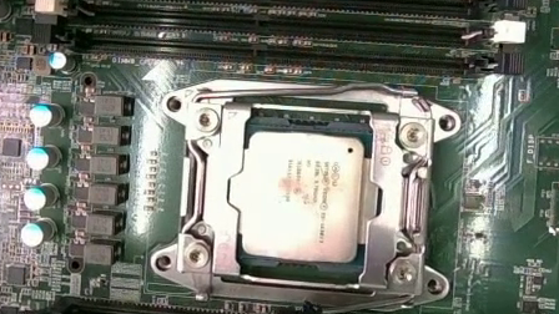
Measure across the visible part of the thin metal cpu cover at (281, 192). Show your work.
True size ≈ 8.3 cm
Edge pixels: (182, 186), (429, 203)
Size in pixels = sqrt((429 - 182)^2 + (203 - 186)^2) = 248 px
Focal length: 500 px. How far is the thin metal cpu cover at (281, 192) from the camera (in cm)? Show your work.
Depth = focal length * true size / size in pixels = 500 * 8.3 / 248 = 16.7 cm
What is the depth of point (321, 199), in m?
0.163
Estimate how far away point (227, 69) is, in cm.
17.3
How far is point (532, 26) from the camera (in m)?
0.167
